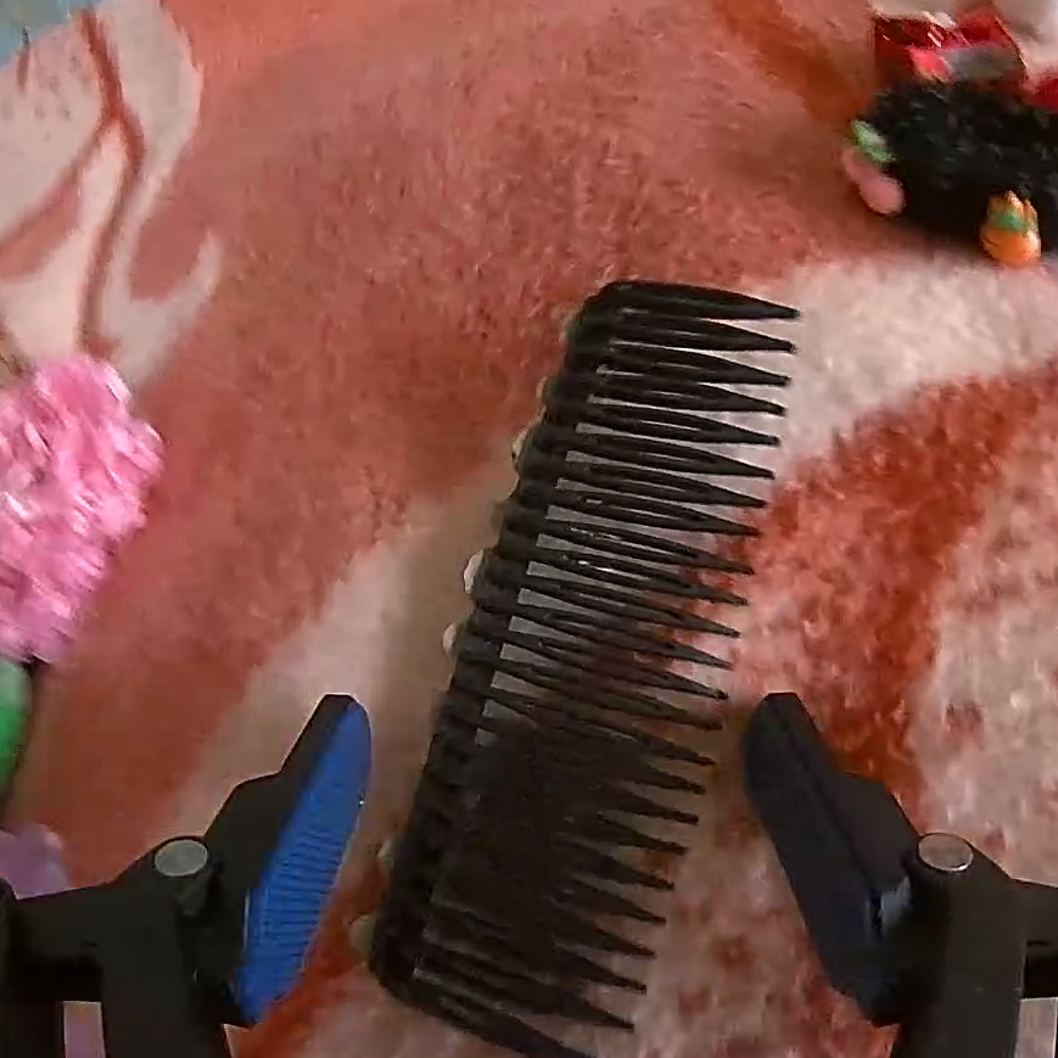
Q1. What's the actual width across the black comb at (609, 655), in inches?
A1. ~1.8in

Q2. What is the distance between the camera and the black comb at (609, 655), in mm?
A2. ~122mm

